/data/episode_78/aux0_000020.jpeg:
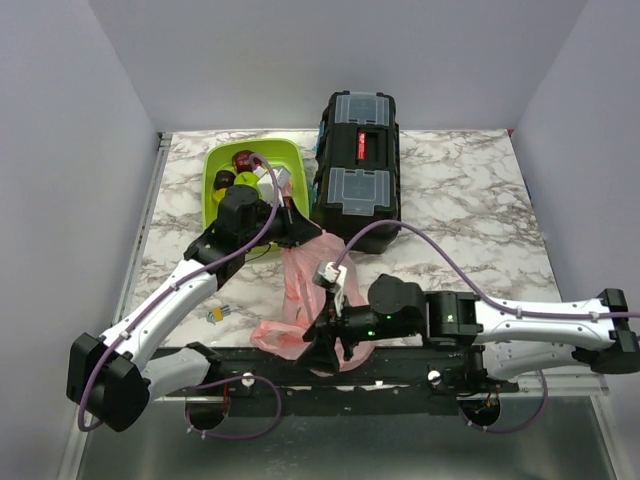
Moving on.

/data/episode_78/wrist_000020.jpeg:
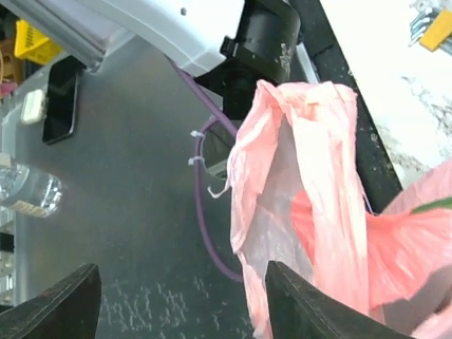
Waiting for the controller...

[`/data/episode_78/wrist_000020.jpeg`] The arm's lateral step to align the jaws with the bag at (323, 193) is 54mm right.
